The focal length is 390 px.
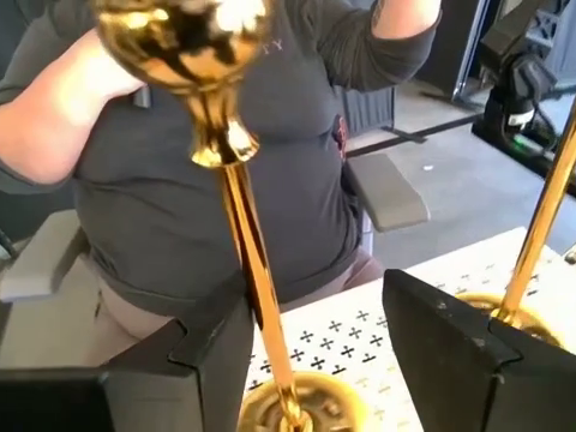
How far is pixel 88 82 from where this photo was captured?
0.474m

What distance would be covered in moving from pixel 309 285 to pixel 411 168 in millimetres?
1392

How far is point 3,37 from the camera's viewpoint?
1468 millimetres

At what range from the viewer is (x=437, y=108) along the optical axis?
2.267 meters

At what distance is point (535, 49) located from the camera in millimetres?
481

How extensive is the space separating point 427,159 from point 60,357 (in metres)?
1.766

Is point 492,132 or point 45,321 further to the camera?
point 45,321

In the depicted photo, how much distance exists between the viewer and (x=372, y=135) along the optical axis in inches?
84.00

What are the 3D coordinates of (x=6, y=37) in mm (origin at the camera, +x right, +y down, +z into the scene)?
(-1078, -683, 1472)

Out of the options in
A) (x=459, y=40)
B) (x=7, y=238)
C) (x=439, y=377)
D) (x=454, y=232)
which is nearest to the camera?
(x=439, y=377)

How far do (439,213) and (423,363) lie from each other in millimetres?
1585

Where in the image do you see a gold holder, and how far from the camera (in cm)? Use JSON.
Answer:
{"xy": [269, 318], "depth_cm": 9.9}

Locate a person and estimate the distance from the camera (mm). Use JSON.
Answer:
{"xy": [165, 210], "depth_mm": 548}

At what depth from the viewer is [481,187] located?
1.646 m

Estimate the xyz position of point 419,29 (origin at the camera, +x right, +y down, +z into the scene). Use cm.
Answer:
(20.5, -29.2, 60.3)

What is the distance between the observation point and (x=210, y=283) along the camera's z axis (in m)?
0.550

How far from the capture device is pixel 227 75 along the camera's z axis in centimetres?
6.2

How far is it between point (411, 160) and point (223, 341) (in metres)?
1.934

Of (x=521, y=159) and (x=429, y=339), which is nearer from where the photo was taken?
(x=429, y=339)
